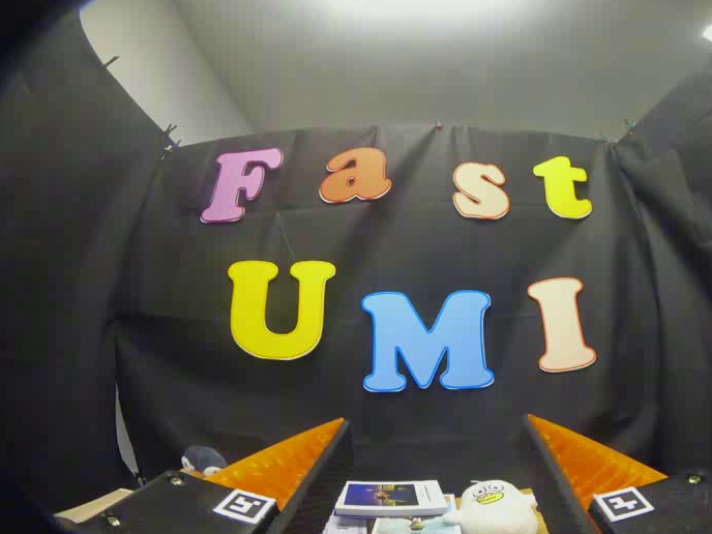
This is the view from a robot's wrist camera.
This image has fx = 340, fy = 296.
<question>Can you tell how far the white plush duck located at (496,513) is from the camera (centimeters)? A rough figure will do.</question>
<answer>41 centimeters</answer>
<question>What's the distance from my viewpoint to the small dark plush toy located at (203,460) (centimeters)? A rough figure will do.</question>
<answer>55 centimeters</answer>
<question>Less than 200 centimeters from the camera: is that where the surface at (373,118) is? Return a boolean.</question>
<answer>false</answer>
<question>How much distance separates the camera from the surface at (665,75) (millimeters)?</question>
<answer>1371 millimeters</answer>
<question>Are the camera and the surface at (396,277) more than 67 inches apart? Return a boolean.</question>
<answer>false</answer>
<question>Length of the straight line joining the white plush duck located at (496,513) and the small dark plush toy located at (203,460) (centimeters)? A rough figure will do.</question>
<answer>59 centimeters</answer>
